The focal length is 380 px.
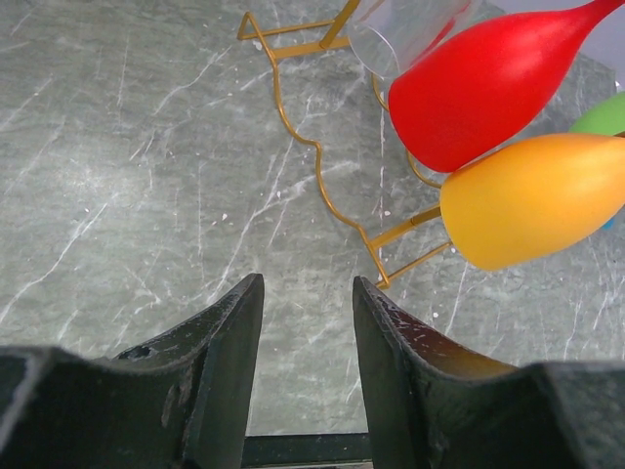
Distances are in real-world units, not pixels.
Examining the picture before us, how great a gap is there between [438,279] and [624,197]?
28.8 cm

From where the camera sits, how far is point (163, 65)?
40.3cm

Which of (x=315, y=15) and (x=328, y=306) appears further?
(x=315, y=15)

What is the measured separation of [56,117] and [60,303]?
0.171m

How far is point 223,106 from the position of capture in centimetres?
42.1

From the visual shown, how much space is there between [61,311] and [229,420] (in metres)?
0.291

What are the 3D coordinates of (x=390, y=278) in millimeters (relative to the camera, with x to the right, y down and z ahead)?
(94, 50, 458)

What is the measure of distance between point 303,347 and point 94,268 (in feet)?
0.700

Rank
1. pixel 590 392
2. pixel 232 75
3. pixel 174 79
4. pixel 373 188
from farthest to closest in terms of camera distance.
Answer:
pixel 373 188 > pixel 232 75 > pixel 174 79 > pixel 590 392

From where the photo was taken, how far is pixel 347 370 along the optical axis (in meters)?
0.413

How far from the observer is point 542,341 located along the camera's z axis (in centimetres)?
54.7

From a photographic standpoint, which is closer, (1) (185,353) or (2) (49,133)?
(1) (185,353)

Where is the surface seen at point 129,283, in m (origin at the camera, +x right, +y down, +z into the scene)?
(-0.165, 0.042, 0.345)

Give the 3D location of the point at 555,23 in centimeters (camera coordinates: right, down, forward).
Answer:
(13.3, -11.6, 20.6)

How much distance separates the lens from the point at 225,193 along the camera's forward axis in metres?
0.400

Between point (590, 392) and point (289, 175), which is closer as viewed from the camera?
point (590, 392)

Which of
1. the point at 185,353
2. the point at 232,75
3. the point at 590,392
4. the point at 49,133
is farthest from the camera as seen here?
the point at 232,75

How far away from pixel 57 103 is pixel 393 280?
396mm

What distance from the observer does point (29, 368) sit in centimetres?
3.4

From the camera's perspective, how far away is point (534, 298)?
559 mm

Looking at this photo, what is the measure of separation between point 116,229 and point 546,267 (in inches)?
23.43

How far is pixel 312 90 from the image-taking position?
477 millimetres

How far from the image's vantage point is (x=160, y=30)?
410 mm
